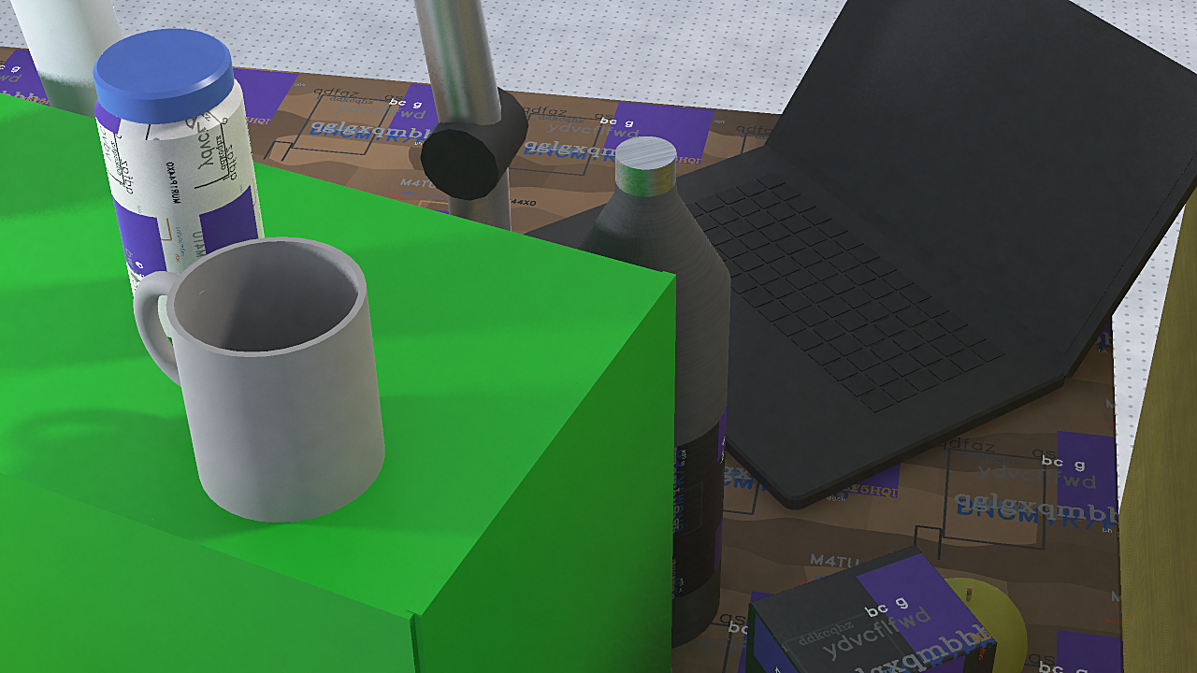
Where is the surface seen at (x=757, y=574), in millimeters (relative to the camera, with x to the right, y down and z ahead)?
(95, 142, 1133)

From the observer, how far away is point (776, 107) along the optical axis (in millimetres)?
2733

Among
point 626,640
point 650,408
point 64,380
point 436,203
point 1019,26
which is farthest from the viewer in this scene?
point 436,203

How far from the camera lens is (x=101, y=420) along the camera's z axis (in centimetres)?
81.2

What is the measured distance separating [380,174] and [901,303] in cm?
42.6

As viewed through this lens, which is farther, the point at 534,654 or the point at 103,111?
the point at 534,654

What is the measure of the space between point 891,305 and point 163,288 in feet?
2.195

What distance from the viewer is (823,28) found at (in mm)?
2912

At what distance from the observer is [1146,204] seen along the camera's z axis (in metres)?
1.234

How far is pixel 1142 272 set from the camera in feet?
7.904

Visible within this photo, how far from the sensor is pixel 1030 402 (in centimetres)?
125.2

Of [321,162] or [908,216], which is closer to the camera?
[908,216]

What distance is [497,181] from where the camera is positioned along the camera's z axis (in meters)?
1.234

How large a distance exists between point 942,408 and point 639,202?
0.383m

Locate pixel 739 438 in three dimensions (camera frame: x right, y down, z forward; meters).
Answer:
(0.090, 0.065, 1.210)

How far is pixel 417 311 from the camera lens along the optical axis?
86.8 centimetres

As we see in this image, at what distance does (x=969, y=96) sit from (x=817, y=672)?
2.025ft
